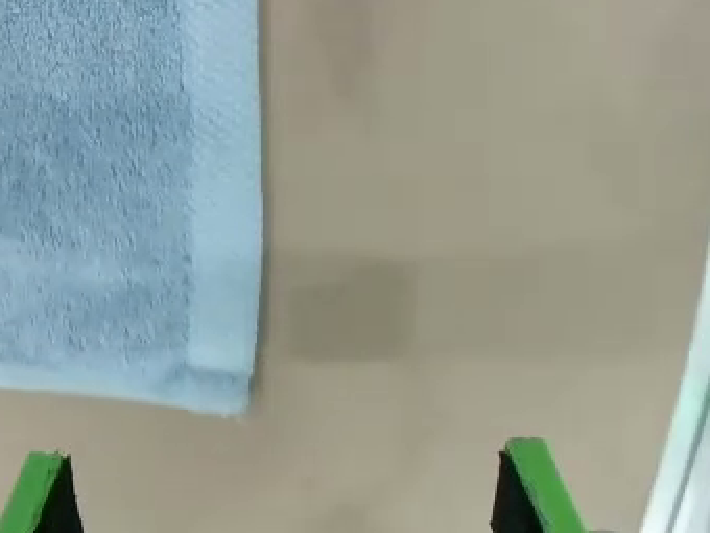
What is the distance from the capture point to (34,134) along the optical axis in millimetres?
176

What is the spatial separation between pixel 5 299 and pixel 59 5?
8.0cm

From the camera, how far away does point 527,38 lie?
17.9 cm

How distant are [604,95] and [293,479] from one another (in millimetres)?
139

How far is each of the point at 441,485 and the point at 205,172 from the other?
118 mm

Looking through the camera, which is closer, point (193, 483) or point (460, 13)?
point (460, 13)

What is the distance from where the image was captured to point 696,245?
20.4 centimetres

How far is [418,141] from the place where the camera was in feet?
0.611

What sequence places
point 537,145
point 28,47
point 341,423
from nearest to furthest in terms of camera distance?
point 28,47 < point 537,145 < point 341,423

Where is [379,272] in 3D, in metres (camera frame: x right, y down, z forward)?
(0.006, 0.002, 0.198)

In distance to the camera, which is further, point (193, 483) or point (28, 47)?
point (193, 483)

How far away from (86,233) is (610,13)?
0.146 metres

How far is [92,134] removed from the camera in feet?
0.583

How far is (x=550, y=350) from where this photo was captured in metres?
0.211

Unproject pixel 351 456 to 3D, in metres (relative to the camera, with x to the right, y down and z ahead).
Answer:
(0.000, 0.056, 0.217)

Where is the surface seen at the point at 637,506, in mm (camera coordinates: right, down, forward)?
(97, 80, 236)

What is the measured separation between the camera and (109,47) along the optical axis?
17.1cm

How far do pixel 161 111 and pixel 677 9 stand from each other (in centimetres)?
13.6

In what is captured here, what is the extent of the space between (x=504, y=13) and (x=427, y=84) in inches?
1.04

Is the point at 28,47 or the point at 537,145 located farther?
the point at 537,145

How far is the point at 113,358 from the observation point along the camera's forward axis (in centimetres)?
20.0

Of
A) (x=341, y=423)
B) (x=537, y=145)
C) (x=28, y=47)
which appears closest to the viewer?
(x=28, y=47)

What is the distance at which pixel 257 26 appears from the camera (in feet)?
0.566
